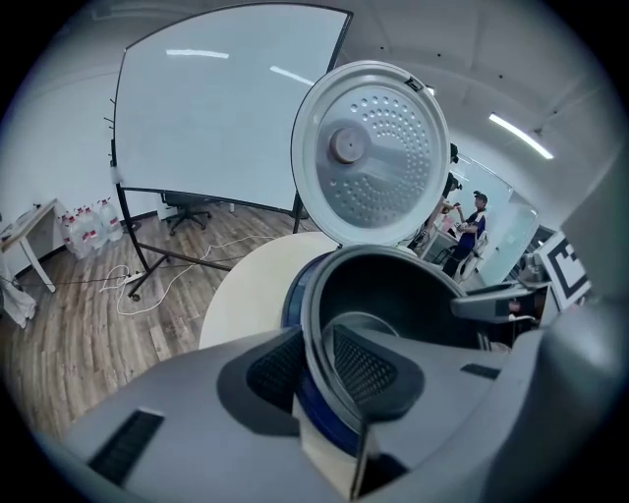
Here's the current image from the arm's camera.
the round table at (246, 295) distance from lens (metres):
0.342
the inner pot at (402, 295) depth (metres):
0.175
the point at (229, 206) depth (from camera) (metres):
2.279
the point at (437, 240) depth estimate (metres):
2.755
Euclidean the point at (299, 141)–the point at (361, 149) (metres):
0.073
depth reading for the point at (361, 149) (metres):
0.149
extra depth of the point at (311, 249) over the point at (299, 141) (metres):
0.464
